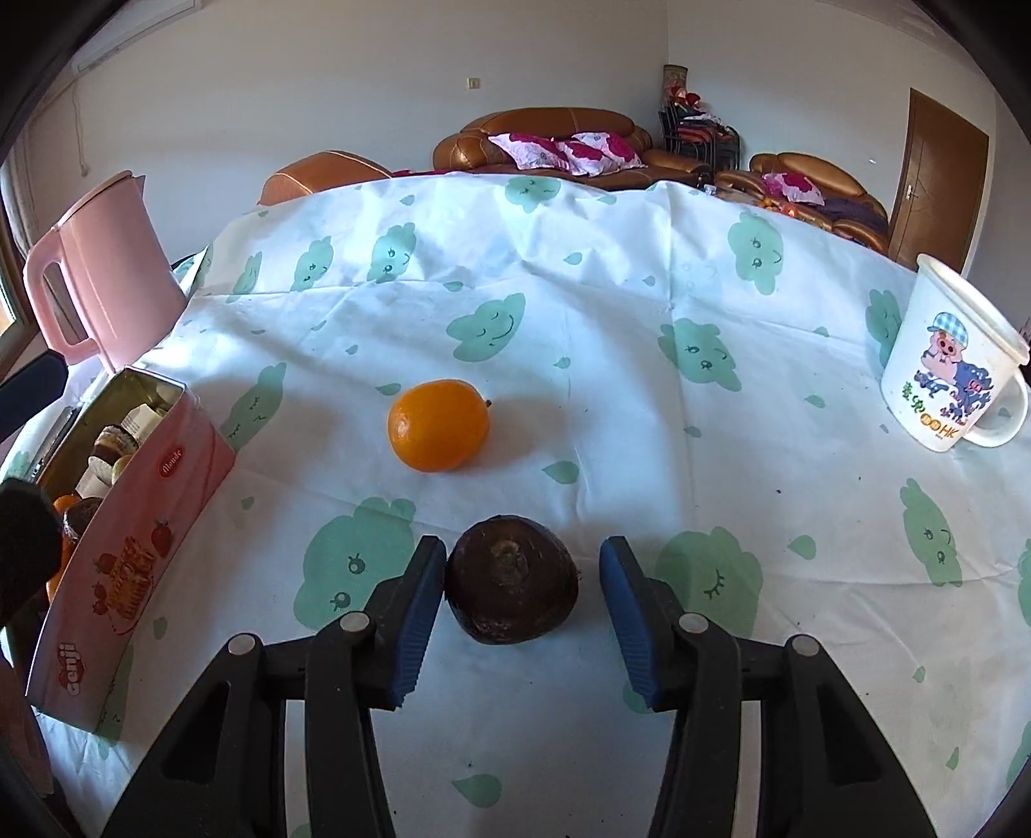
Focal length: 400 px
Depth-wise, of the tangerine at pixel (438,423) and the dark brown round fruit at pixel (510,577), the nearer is the dark brown round fruit.
